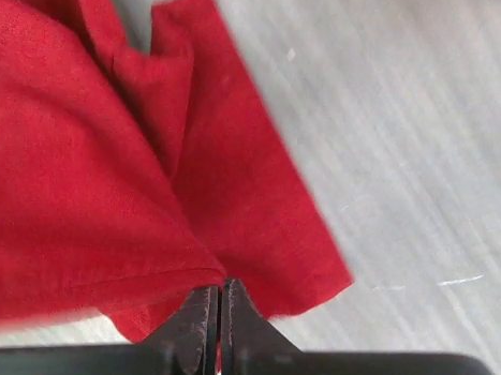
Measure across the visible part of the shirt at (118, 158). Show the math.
Physical span: about 16.3 cm
Endpoints: (118, 18), (118, 329)
Span in pixels = 329 - 18 = 311 px
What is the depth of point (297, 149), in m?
0.24
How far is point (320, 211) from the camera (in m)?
0.25
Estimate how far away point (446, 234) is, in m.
0.26
